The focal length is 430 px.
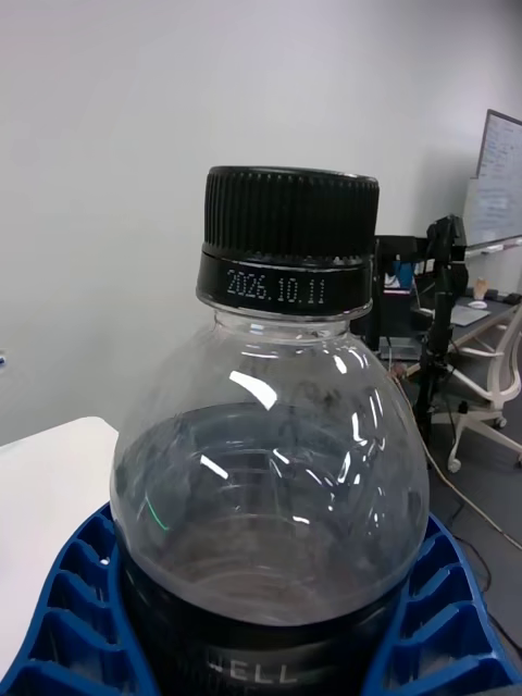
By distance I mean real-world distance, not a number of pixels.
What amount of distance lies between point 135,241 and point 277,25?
1.14m

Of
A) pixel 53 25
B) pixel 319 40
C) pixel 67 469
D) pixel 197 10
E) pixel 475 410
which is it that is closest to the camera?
pixel 67 469

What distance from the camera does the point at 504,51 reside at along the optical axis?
3.44 metres

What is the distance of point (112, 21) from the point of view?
1336 mm

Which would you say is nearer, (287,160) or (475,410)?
(287,160)

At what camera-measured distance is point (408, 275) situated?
2.44m

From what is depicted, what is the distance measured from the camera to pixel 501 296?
2.65 meters

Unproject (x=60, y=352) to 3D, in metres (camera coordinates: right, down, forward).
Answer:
(-0.684, 0.006, 1.486)

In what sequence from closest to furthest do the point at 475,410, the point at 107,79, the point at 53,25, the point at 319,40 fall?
the point at 53,25, the point at 107,79, the point at 319,40, the point at 475,410

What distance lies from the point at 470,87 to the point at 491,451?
2.68 metres

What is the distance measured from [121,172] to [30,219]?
0.35 meters

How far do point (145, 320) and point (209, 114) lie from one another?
0.84 m

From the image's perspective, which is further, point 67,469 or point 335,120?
point 335,120

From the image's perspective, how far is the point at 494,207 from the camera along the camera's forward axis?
3246mm

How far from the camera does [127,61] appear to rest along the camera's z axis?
1.40m

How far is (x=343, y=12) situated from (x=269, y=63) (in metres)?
0.61

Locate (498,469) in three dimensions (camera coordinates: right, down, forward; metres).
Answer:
(1.257, 0.613, 2.198)

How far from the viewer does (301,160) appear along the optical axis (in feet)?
6.80

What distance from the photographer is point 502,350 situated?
6.535 feet

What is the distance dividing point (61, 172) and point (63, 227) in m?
0.17

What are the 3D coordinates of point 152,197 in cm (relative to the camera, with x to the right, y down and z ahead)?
(-38.4, -57.0, 157.7)

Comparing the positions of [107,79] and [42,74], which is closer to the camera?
[42,74]

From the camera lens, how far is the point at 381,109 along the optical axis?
244.5cm
